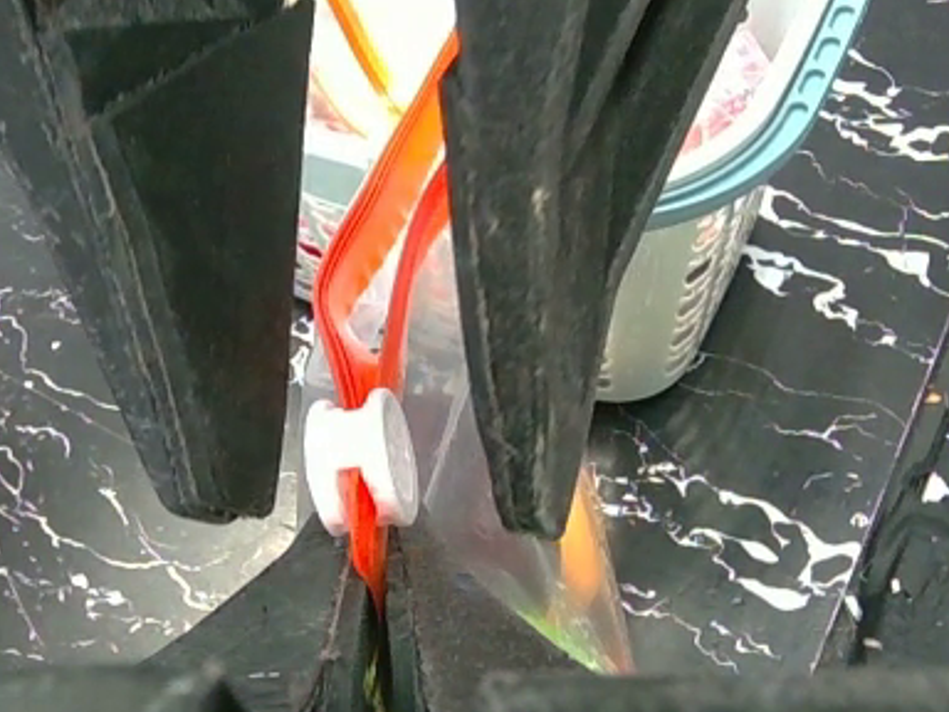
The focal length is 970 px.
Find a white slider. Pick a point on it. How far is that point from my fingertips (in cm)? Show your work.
Where the fingertips would meet: at (378, 498), depth ≈ 14.9 cm
White slider: at (362, 441), depth ≈ 11.2 cm
Ahead = object depth - fingertip depth = 11.2 - 14.9 = -3.7 cm
Right of the fingertips ≈ -0.1 cm
Down from the fingertips ≈ -1.1 cm
Distance = √(ahead² + right² + down²) = √((-3.7)² + (-0.1)² + (-1.1)²) = 3.9 cm
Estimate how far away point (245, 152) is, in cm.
11.5
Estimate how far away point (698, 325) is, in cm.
40.4
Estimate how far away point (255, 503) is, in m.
0.113
